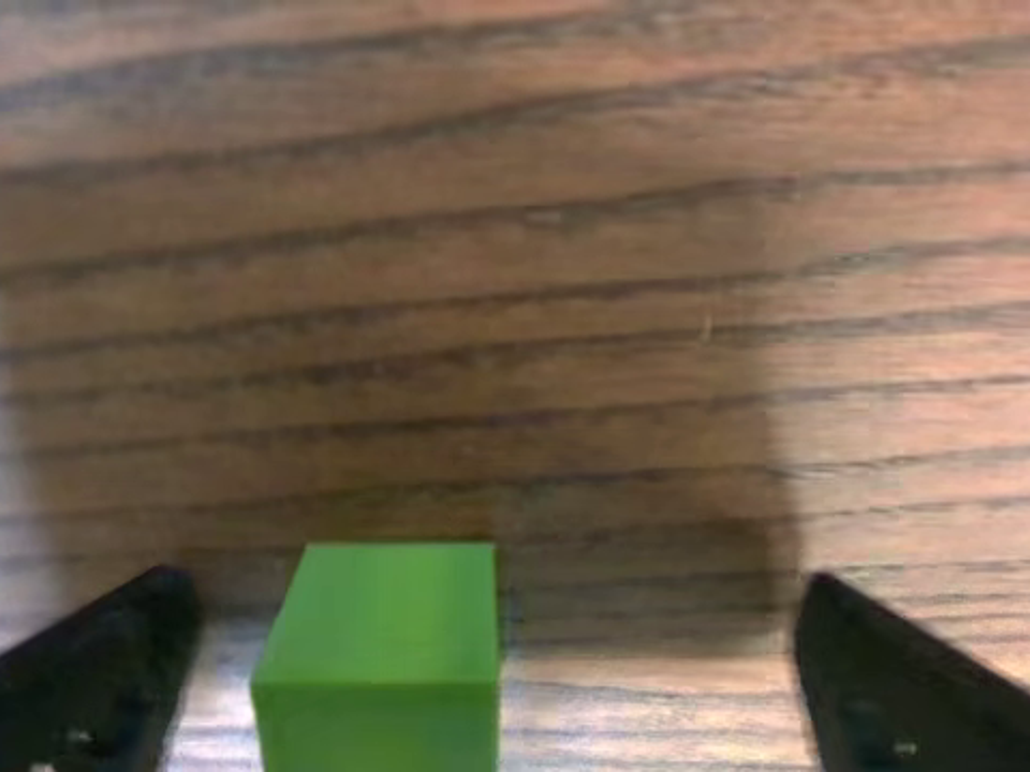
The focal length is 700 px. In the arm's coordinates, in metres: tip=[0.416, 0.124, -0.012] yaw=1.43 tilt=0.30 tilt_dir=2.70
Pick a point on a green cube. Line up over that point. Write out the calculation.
Green cube: pixel (378, 652)
Where the gripper would land: (494, 601)
Error right in the image ≈ -0.013 m
Error up in the image ≈ 0.007 m, ignoring height (the point only appears below the landing spot because of the viewpoint)
Image right, in the arm's axes = (cos(yaw), sin(yaw)) = (cos(1.43), sin(1.43)) = (0.140, 0.990)
Image up, in the arm's axes = (-sin(yaw), cos(yaw)) = (-0.990, 0.140)
Move = error right × image right + error up × image up = -0.013 × (0.140, 0.990) + 0.007 × (-0.990, 0.140) = (-0.009, -0.012) m
New position = tip + move = (0.416, 0.124) + (-0.009, -0.012) = (0.407, 0.112) m
Distance to move = √((-0.009)² + (-0.012)²) = 0.015 m
Lined up before moving (within 0.02 m)? 0.015 < 0.02, so yes
